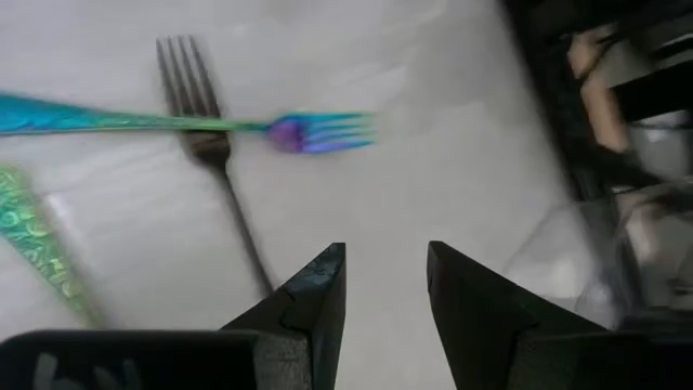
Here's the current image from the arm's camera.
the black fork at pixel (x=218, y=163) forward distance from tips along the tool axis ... 0.10 m
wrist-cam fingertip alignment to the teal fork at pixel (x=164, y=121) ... Left: 0.11 m and up: 0.03 m
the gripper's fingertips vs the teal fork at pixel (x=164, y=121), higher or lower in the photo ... Lower
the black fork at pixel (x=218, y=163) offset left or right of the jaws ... Left: 0.08 m
